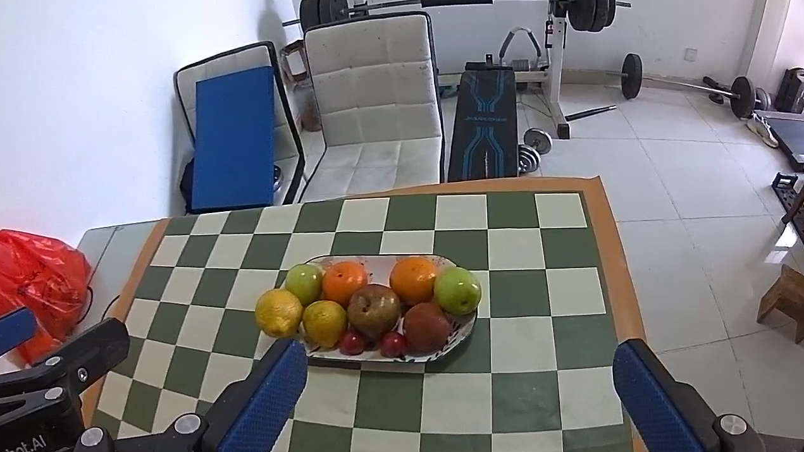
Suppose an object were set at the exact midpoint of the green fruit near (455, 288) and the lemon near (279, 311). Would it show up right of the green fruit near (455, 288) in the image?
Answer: No.
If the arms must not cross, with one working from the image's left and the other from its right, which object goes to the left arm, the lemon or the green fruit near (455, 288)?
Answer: The lemon.
